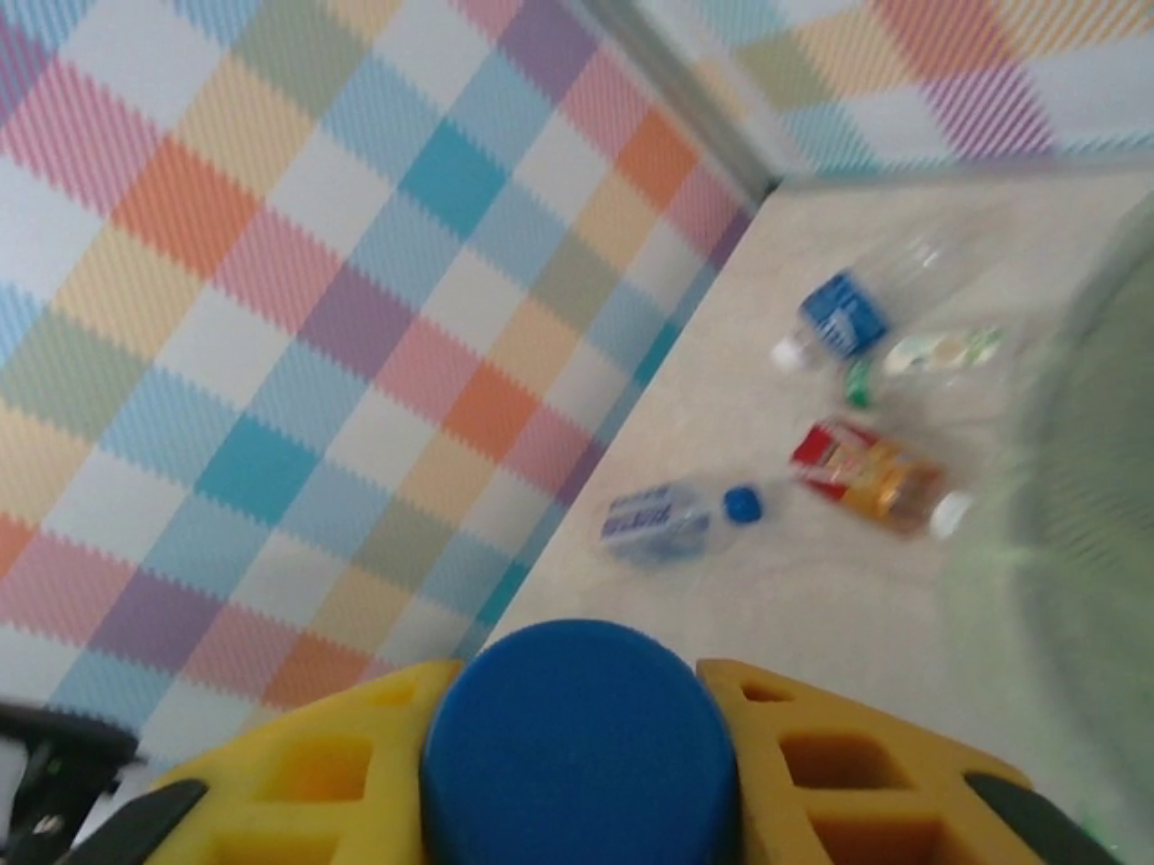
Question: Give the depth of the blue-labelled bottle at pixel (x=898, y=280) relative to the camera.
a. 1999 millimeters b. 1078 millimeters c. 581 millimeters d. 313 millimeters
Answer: c

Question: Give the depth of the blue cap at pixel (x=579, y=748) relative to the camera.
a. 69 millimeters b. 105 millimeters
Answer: a

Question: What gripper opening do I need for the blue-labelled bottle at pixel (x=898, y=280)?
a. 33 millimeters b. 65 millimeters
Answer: b

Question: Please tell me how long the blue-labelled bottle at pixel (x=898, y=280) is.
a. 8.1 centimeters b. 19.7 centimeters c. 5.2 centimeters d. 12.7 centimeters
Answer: b

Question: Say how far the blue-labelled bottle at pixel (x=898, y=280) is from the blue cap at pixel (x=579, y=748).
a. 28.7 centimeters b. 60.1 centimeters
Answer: b

